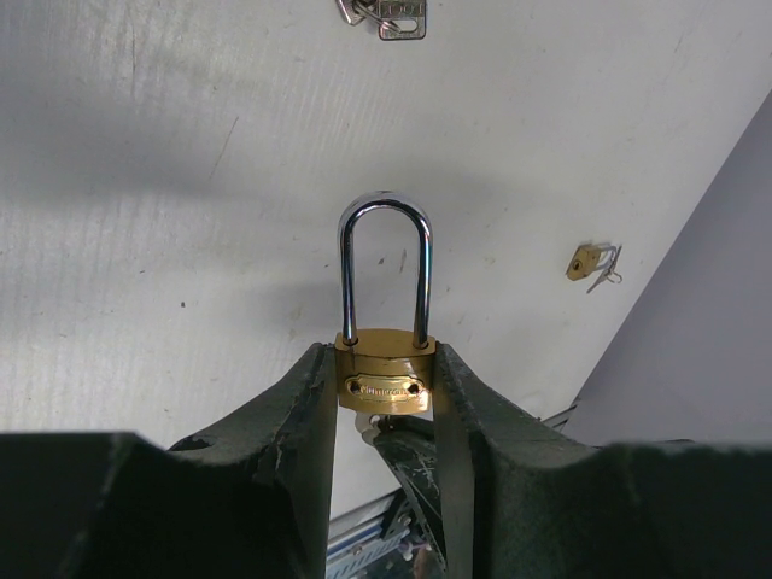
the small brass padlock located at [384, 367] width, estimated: 24mm
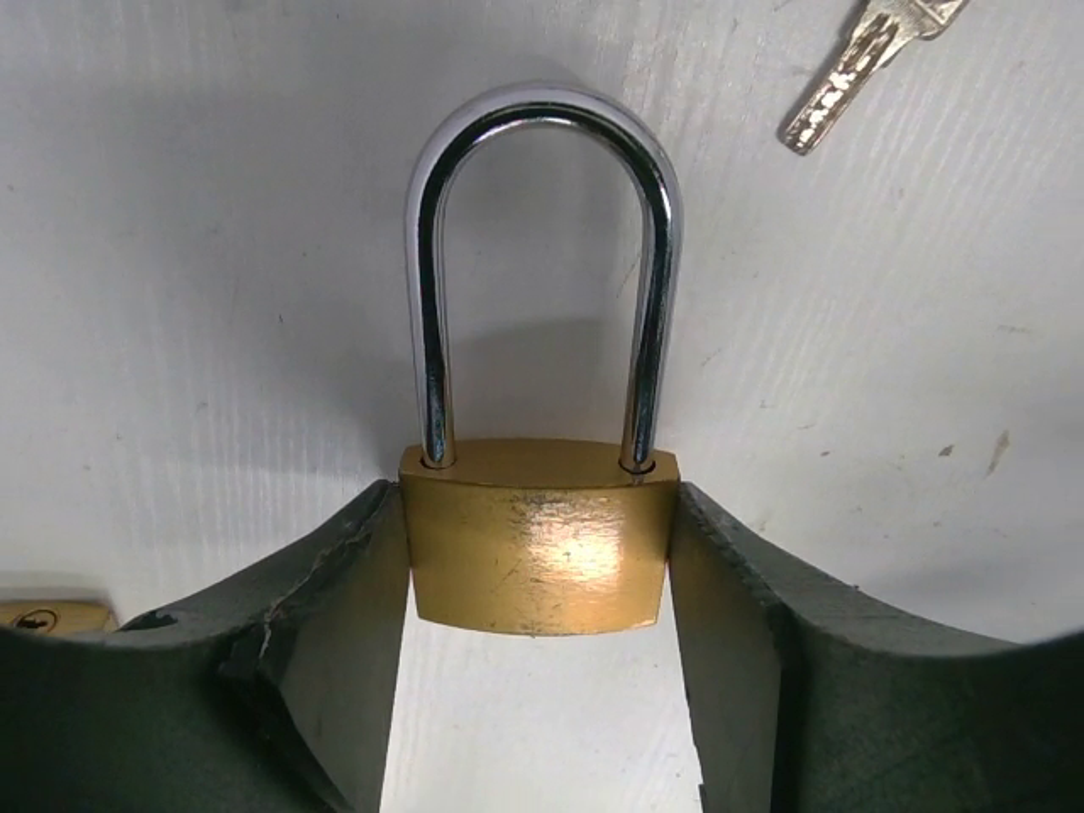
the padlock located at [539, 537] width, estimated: 46mm
